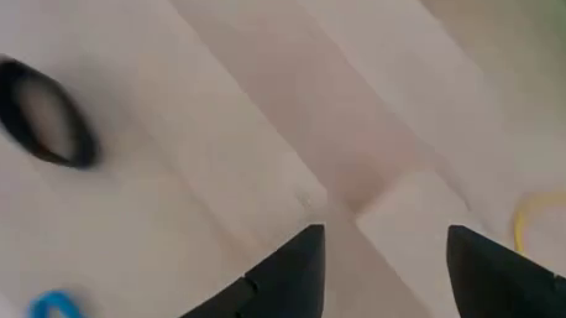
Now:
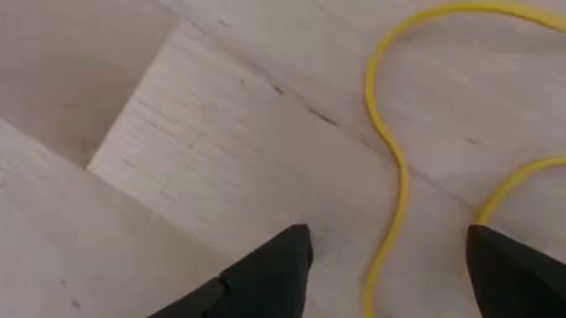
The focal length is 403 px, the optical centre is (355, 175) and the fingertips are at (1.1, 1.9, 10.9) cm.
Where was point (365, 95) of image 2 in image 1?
[515, 225]
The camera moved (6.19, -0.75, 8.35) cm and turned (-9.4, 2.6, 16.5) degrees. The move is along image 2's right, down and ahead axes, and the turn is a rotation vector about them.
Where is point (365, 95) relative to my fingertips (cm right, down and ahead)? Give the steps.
Match in image 1: (515, 225)
Lens distortion: small
Without the rotation = (515, 225) rotated by (9.4, -2.6, -16.5) degrees = (493, 115)
Parallax in x = 493 - 365 = 128 px
Pixels from centre = 493 - 355 = 138 px
Depth = (focal length * move right - pixels from centre * move ahead) / parallax = (403 * 6.19 - 138 * 8.35) / 128 = (2494.57 - 1152.3) / 128 = 1342.27 / 128 = 10.5 cm
Right of the camera = (x - centre x) * depth / focal length = (365 - 355) * 10.5 / 403 = 0.3 cm
Down from the camera = (y - centre y) * depth / focal length = (95 - 175) * 10.5 / 403 = -2.1 cm
From the fingertips = (right, down, depth) - fingertips = (0.3, -2.1, 10.5) - (1.1, 1.9, 10.9) = (-0.8, -4.0, -0.4) cm
Between the fingers? no
